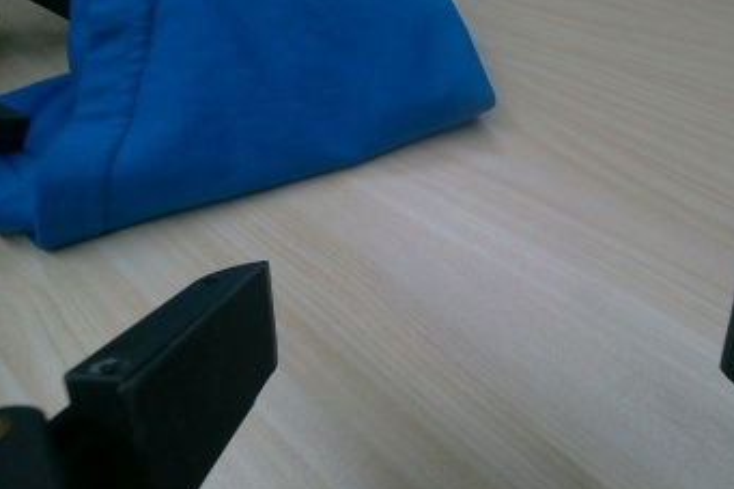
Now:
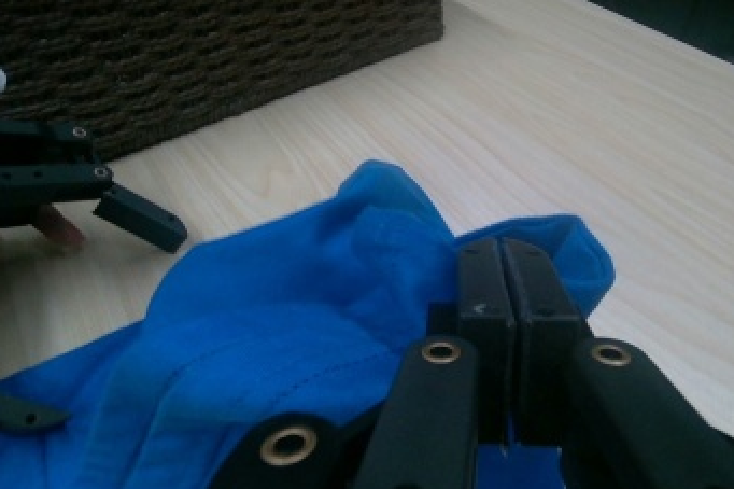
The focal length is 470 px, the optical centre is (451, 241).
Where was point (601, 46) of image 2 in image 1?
out of view
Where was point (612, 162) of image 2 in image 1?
out of view
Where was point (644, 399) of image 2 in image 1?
on the gripper
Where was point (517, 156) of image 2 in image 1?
out of view
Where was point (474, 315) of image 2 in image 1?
on the gripper
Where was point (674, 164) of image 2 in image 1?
out of view
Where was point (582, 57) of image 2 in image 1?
out of view
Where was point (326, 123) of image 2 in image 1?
out of view
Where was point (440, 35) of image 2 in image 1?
out of view
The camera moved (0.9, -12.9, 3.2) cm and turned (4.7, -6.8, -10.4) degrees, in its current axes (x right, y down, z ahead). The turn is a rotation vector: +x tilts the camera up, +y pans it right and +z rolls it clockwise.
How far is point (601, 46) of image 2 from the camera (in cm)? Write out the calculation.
Match in image 1: out of view, so can't triangulate
Estimated depth: about 40.2 cm
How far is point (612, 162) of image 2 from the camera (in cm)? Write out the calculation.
Match in image 1: out of view, so can't triangulate
Estimated depth: about 30.1 cm
